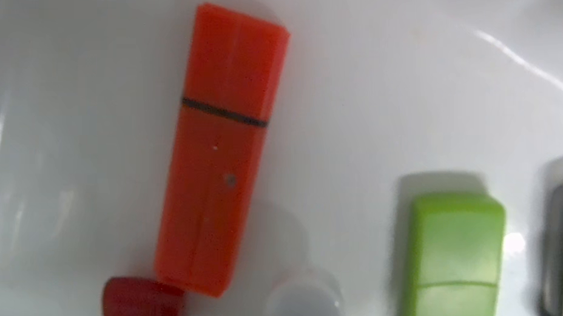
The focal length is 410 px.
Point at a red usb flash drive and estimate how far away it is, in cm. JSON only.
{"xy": [239, 43], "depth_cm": 7.4}
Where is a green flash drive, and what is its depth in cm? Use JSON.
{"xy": [457, 223], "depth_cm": 8.5}
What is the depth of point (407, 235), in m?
0.096
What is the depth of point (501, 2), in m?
0.076
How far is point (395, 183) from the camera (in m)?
0.091
